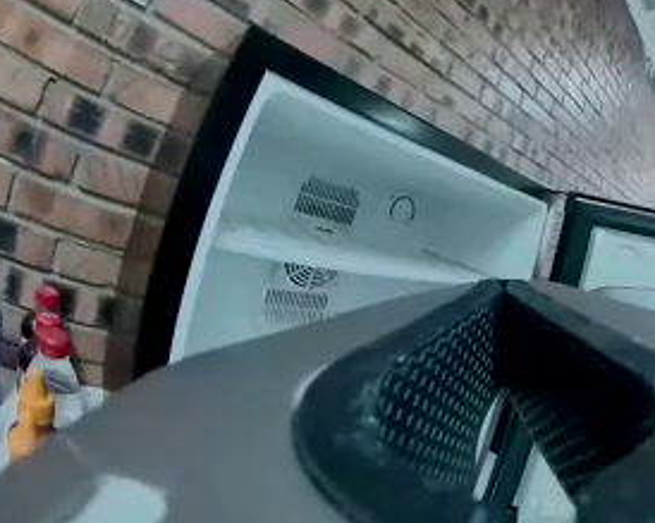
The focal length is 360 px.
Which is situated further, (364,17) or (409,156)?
(364,17)

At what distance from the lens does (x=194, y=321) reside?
18.45 inches

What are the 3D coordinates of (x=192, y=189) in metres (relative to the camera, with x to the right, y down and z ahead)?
(-0.081, -0.037, 0.228)

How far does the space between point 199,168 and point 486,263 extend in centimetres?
38.6

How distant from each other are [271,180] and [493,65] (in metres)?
0.657

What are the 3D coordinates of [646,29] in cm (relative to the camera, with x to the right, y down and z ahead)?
(177.5, -124.4, 121.6)

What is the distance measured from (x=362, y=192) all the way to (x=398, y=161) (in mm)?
170

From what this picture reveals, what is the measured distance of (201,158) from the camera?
0.223 meters

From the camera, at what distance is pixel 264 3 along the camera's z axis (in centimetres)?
48.3

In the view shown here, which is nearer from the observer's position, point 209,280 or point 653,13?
point 209,280

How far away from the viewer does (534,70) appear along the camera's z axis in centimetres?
82.0

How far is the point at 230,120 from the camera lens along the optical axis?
0.221 metres

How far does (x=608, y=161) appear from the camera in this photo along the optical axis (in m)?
1.275

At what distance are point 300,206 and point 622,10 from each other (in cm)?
179.6

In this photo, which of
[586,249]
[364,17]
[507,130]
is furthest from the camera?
[507,130]

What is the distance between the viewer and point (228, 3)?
46.5 cm

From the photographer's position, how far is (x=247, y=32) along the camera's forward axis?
0.204 m

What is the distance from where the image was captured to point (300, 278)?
512 millimetres

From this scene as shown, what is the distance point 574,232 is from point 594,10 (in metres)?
1.248

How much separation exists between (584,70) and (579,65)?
4.9 centimetres

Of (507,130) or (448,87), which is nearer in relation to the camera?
(448,87)

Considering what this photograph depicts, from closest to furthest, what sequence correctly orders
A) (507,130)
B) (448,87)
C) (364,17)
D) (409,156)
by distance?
(409,156)
(364,17)
(448,87)
(507,130)

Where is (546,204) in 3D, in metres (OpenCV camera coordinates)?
(0.267, -0.057, 0.402)
